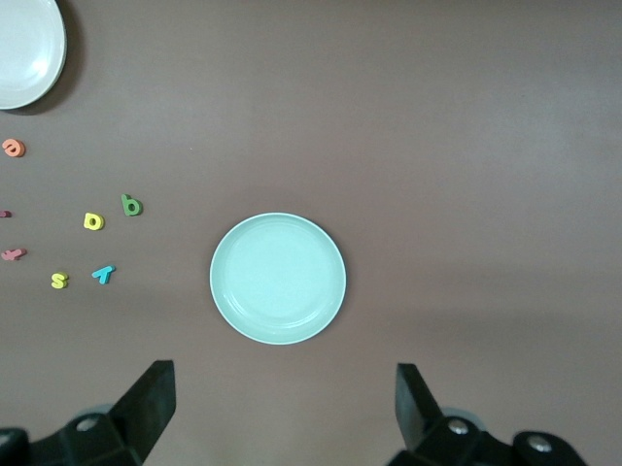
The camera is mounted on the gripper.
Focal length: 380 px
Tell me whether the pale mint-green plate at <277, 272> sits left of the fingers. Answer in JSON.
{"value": true}
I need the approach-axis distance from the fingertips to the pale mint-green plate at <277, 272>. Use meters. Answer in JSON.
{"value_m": 0.401}
